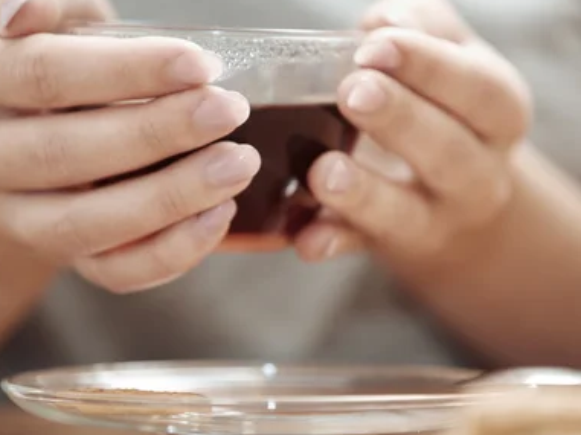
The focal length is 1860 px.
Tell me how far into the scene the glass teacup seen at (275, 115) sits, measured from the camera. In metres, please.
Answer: Looks like 0.568 metres.
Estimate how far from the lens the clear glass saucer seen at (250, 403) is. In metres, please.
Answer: Depth: 0.522 metres.
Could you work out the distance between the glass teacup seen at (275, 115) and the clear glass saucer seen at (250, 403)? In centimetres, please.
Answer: Somewhere around 9.7 centimetres.
